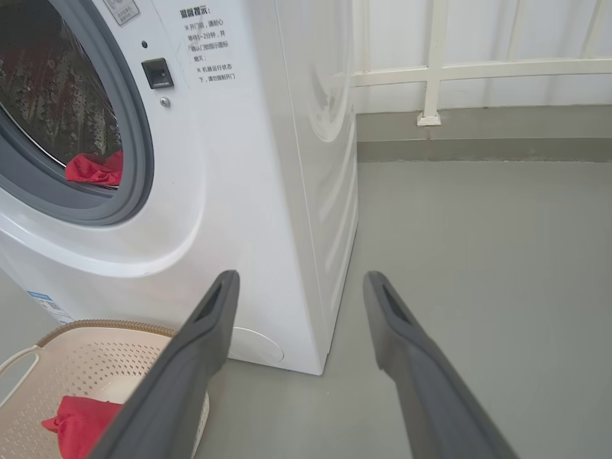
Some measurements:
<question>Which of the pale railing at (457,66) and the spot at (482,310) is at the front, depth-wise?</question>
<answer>Going with the spot at (482,310).</answer>
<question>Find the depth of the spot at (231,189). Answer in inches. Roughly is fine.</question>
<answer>It's 11in away.</answer>
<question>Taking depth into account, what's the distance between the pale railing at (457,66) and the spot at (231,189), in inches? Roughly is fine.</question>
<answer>approx 33in</answer>
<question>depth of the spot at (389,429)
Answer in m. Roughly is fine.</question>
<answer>About 0.41m.</answer>
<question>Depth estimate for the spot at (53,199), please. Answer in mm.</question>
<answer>Close to 385mm.</answer>
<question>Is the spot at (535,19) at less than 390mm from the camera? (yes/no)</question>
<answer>No</answer>
